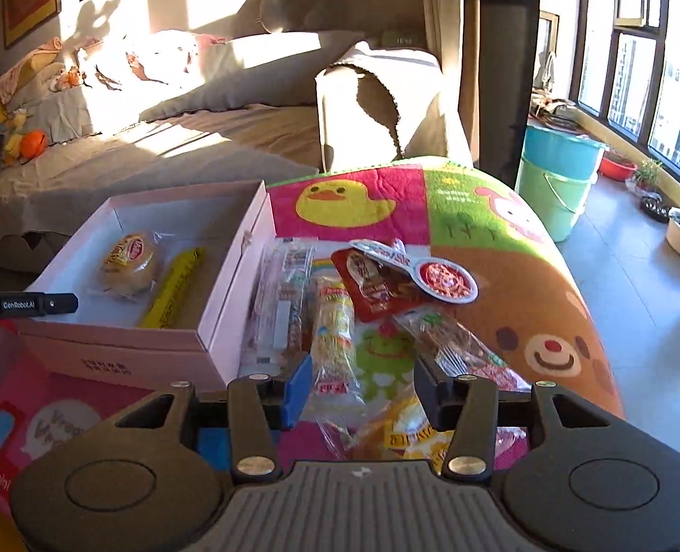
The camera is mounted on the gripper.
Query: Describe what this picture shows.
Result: A gripper faces a table with a colourful cartoon-animal cover, where packaged snacks lie beside an open pink box holding two more items, with a sunlit sofa and some buckets in the background.
Query: In the actual world, the spot located at (446, 281) is how far from the point at (551, 514) (millimetres)? Reply in plain English.
Result: The distance is about 259 millimeters.
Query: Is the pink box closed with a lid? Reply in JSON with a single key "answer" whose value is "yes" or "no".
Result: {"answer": "no"}
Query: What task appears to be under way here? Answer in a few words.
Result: Packing snacks into a box
